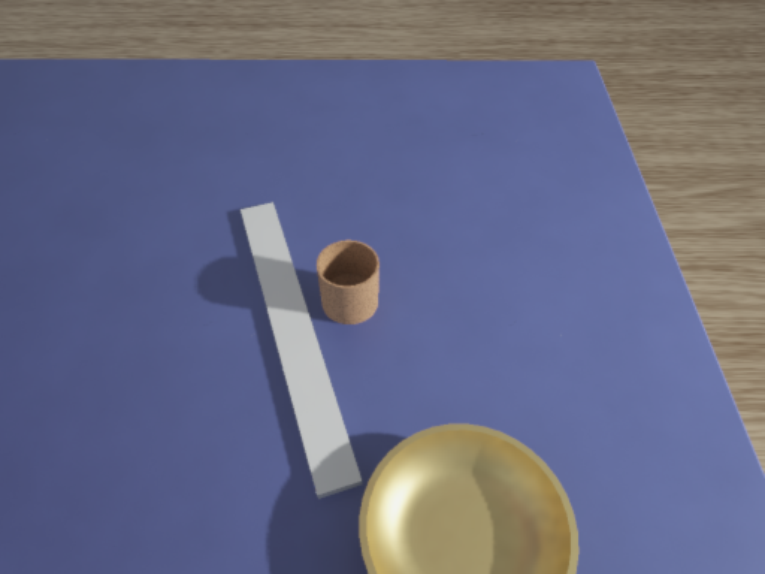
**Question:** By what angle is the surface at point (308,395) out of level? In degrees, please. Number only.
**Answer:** 0

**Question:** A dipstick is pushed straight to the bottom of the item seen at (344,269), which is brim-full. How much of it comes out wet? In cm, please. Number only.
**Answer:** 2.6

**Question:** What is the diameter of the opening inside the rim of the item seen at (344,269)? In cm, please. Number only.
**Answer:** 3.0

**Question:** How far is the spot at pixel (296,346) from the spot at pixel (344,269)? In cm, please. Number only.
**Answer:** 5.2

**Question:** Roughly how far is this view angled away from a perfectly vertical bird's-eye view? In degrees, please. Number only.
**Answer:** 38

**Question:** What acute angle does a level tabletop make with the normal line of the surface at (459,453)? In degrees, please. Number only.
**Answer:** 47

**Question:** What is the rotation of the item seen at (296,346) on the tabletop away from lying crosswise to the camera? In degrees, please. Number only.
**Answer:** 71

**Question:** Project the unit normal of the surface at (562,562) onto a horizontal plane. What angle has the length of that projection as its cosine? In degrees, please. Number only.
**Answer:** 33

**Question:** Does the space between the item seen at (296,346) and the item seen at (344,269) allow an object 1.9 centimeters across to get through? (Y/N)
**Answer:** N

